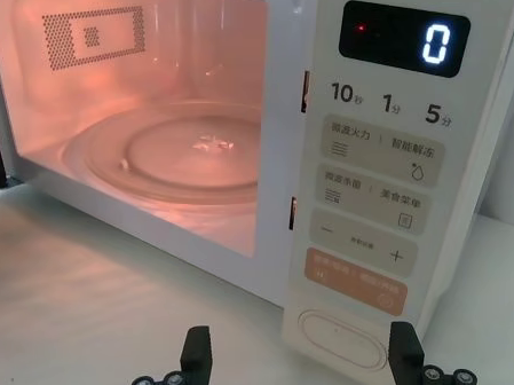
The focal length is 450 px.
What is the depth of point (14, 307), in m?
0.336
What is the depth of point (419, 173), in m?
0.206
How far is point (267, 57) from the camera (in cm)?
22.2
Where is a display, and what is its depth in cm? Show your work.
Location: (405, 40)
Endpoints: (341, 30), (465, 48)
Size in pixels = sqrt((465 - 341)^2 + (48 - 30)^2) = 125 px
True size: about 5.2 cm
Depth = focal length * true size / size in pixels = 450 * 5.2 / 125 = 18.7 cm
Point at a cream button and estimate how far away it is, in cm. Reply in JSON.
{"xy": [344, 337], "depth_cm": 27.0}
